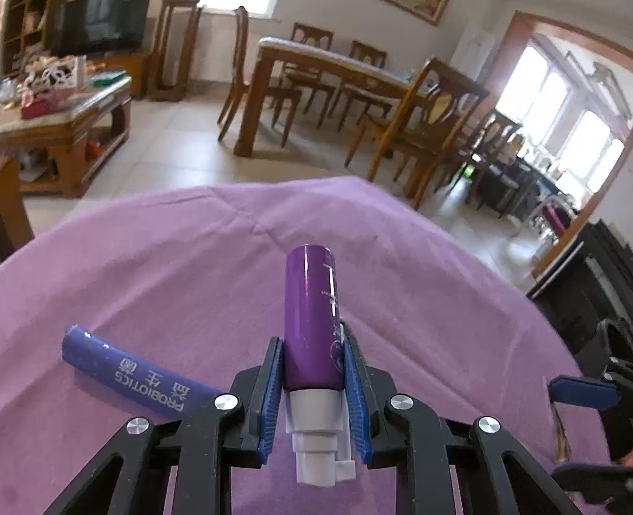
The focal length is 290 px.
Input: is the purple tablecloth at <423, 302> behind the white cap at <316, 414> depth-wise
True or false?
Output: True.
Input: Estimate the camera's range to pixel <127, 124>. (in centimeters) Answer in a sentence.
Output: Pixel <127, 124> sits 148.7 centimeters from the camera.
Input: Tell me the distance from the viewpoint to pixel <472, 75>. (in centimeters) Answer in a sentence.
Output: The distance from the camera to pixel <472, 75> is 239.0 centimeters.
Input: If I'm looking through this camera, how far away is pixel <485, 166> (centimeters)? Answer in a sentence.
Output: Along the camera's viewing axis, pixel <485, 166> is 217.5 centimeters out.
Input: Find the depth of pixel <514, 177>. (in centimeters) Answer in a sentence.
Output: In camera coordinates, pixel <514, 177> has a depth of 231.4 centimeters.
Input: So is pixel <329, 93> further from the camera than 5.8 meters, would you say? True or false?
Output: False.
